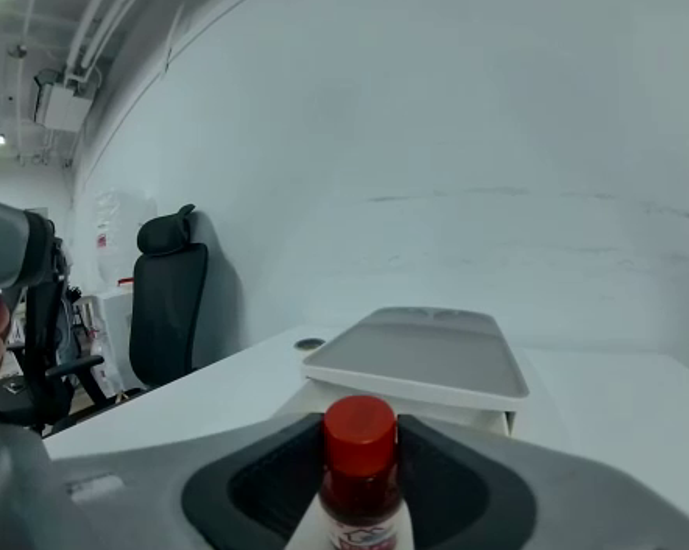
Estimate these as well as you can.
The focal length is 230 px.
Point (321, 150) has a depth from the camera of 569 mm.
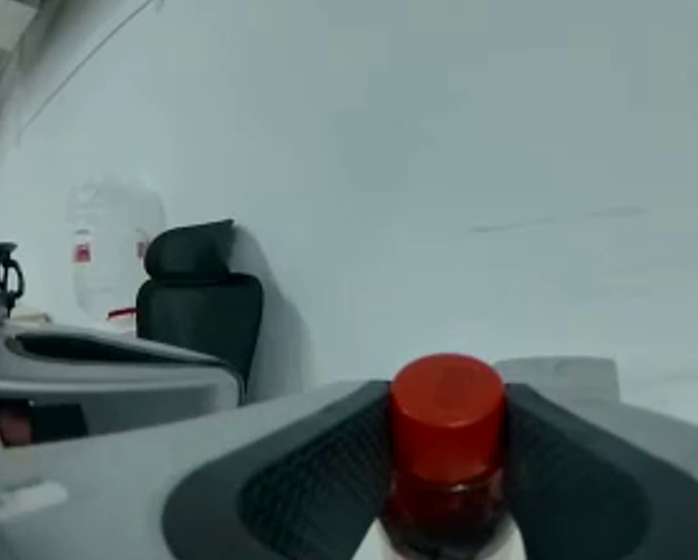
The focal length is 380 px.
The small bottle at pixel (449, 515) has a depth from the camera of 114 mm.
